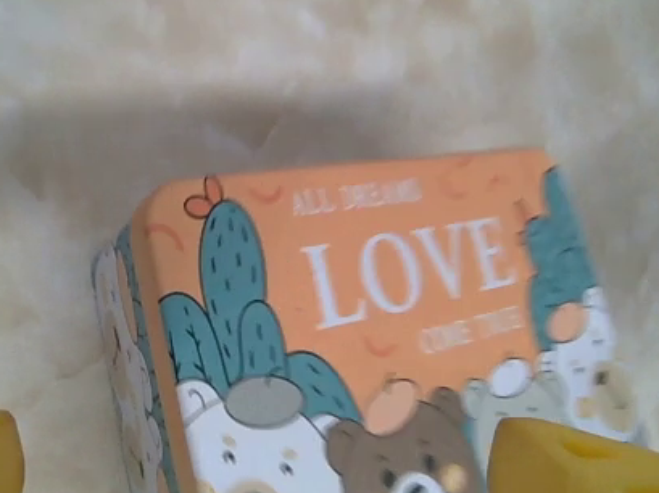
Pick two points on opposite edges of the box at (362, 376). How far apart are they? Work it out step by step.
Actual size ≈ 18.2 cm
Edge pixels: (120, 420), (612, 332)
Apparent size = √((612 - 120)² + (420 - 332)²) = 500 px
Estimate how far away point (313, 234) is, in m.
0.190
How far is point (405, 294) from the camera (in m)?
0.200
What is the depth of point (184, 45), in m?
0.276
